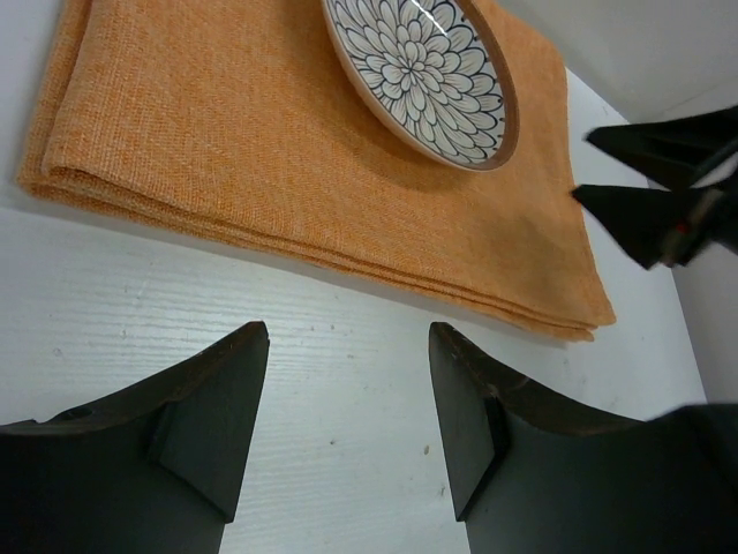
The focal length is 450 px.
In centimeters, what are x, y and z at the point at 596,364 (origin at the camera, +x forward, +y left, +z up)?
(45.1, -22.6, -8.1)

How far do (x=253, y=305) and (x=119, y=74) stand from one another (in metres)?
0.118

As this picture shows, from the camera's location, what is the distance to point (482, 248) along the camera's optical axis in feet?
1.165

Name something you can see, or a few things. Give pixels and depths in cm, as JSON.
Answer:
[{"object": "mat", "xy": [265, 150], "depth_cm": 24.6}]

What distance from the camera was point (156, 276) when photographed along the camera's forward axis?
0.677 ft

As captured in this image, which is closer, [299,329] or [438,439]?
[299,329]

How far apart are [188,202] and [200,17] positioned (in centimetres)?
11.9

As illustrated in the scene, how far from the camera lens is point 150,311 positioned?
0.659 ft

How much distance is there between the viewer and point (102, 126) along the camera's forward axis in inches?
6.94

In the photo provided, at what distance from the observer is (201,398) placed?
0.292 ft

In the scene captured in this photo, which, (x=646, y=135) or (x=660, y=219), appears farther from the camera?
(x=660, y=219)

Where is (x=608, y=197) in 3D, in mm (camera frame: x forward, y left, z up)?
(361, -190, 69)

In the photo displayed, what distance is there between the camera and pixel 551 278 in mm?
402

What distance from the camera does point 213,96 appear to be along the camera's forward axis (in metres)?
0.233

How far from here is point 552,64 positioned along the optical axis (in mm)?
519

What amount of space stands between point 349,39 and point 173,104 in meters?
0.159

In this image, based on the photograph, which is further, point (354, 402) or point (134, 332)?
point (354, 402)

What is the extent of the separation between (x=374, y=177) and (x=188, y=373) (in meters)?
0.230
